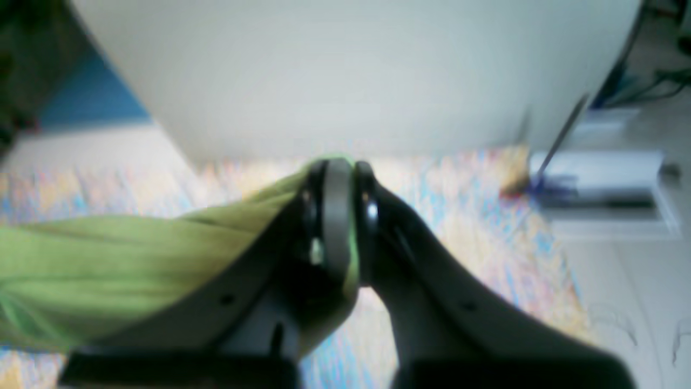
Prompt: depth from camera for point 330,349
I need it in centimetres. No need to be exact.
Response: 40

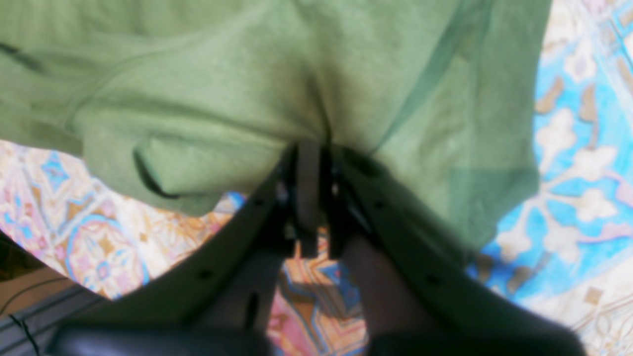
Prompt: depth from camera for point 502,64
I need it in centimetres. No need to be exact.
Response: 10

